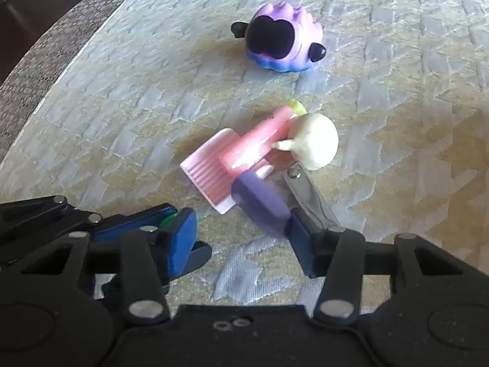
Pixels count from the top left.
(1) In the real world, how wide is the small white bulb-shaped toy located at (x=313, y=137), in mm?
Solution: 29 mm.
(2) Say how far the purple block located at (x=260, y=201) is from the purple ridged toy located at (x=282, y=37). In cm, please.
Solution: 11 cm.
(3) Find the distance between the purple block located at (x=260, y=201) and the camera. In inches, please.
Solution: 5 in.
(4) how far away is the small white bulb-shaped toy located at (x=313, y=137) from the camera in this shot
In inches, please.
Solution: 7 in.
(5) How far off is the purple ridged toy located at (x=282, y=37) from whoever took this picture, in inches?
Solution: 8 in.
